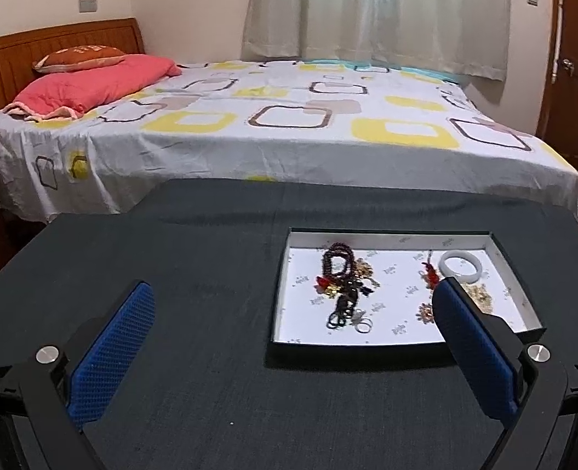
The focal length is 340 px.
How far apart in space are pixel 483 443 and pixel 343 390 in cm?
16.0

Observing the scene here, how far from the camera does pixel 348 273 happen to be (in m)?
0.449

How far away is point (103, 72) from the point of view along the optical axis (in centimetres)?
118.8

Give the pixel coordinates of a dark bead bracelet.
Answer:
[338,262]

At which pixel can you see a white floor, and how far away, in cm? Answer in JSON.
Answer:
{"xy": [395, 289], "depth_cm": 43.6}

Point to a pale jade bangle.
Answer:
[460,266]

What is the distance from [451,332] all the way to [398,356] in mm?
265

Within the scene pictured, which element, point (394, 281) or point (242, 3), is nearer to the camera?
point (394, 281)

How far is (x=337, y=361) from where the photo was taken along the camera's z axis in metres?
0.344

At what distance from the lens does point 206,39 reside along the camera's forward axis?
191.6cm

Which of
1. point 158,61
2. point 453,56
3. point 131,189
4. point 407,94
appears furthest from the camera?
point 453,56

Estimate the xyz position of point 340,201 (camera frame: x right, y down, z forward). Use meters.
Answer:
(0.101, -0.065, 0.657)

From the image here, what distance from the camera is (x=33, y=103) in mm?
984

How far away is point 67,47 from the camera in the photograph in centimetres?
131.7

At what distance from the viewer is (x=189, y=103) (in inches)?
41.07

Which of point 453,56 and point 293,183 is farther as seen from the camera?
point 453,56

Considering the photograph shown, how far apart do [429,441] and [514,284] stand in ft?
0.862

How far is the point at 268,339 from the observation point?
1.234 ft

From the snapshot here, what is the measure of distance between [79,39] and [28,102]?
0.715m

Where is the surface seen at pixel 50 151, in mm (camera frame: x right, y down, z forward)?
(-747, -231, 835)
